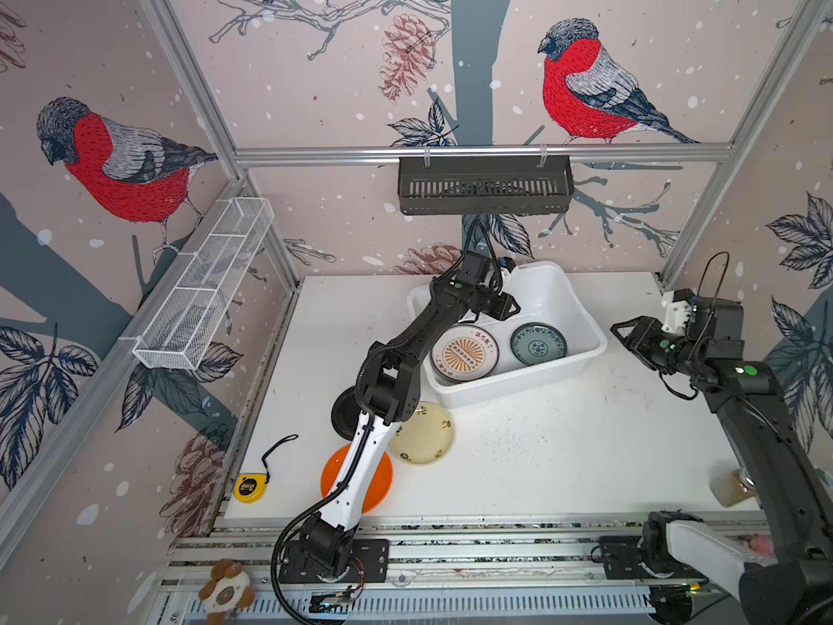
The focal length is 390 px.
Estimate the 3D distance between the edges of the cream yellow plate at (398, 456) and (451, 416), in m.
0.15
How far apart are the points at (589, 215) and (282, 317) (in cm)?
96.3
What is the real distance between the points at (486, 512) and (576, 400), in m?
0.35
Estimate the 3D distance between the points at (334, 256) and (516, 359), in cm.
64.7
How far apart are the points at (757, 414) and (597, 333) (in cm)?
45.1
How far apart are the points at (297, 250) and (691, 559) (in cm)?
118.2
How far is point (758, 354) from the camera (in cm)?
87.7
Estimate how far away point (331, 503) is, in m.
0.66
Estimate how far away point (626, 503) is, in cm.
81.5
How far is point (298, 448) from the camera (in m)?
0.90
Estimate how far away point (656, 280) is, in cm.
124.7
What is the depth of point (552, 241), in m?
1.18
